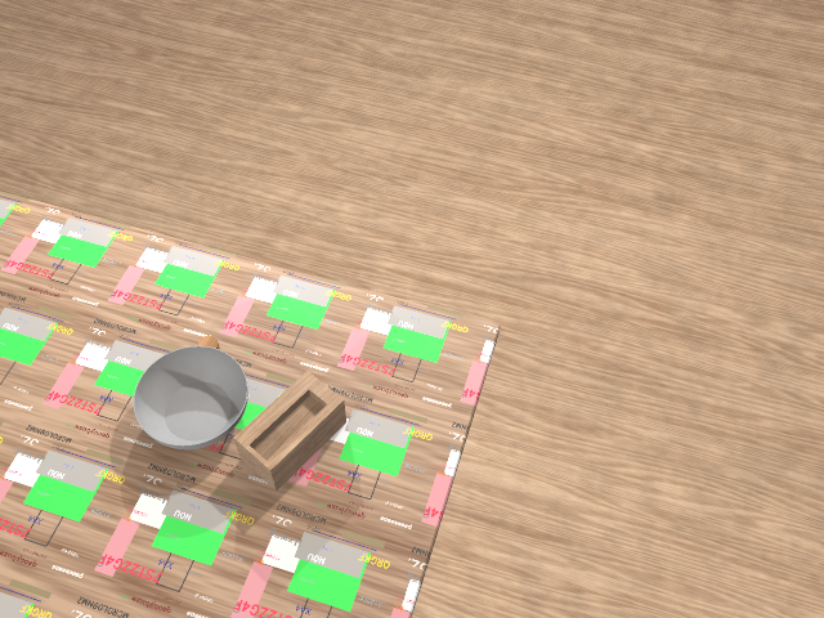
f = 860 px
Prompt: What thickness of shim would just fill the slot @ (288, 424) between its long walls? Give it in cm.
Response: about 3.2 centimetres

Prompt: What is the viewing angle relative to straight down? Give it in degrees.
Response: about 34 degrees

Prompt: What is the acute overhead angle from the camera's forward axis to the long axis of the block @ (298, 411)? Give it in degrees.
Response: about 40 degrees

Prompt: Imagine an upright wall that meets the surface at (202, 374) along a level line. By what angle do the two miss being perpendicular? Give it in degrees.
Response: about 42 degrees

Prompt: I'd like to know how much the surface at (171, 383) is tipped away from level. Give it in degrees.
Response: about 44 degrees

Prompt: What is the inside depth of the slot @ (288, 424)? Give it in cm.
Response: about 1.6 centimetres

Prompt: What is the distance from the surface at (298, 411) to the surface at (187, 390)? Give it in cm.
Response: about 16.5 centimetres

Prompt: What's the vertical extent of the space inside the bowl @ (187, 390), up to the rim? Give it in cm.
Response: about 4.5 centimetres

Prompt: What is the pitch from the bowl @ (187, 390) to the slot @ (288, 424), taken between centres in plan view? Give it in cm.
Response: about 13.5 centimetres

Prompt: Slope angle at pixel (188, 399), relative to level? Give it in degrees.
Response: about 0 degrees

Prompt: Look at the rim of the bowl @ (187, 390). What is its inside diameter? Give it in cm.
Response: about 13.9 centimetres

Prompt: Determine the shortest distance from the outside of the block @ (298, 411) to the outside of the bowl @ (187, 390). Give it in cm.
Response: about 1.9 centimetres

